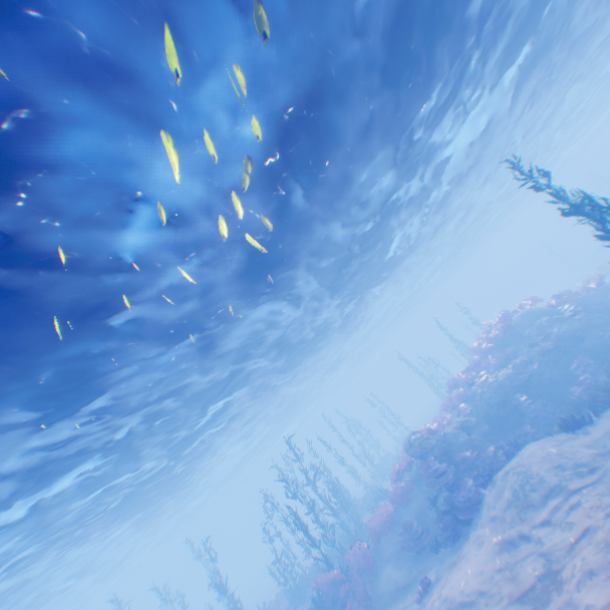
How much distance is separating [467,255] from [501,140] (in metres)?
35.4

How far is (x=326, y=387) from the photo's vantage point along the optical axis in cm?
5402

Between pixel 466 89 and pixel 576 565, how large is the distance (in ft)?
53.0

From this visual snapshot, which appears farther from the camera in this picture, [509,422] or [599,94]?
[599,94]

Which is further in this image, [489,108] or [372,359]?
[372,359]

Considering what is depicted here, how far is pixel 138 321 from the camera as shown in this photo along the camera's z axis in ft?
33.3

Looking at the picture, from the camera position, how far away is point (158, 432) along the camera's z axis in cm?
1780

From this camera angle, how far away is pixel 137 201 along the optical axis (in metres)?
7.24

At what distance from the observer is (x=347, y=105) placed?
9488 millimetres

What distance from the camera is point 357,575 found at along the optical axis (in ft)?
48.1

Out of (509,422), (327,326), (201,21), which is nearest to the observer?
(201,21)

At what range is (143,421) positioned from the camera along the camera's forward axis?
1559 centimetres

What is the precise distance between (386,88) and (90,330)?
11415 millimetres

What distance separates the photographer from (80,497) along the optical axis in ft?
55.7

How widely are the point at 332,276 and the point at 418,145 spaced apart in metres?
7.77

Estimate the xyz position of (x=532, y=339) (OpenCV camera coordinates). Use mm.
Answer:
(14132, 2159, 19640)

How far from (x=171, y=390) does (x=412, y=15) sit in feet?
53.5

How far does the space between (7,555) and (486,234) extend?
6102 cm

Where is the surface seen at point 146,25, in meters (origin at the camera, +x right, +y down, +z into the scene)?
(-2.51, -4.44, 5.20)

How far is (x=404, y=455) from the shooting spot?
1827cm

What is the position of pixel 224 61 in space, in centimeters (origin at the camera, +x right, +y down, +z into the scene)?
(-157, -475, 635)

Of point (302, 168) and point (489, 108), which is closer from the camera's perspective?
point (302, 168)

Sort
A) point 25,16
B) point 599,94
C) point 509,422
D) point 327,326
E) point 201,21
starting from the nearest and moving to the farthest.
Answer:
point 25,16 < point 201,21 < point 509,422 < point 327,326 < point 599,94
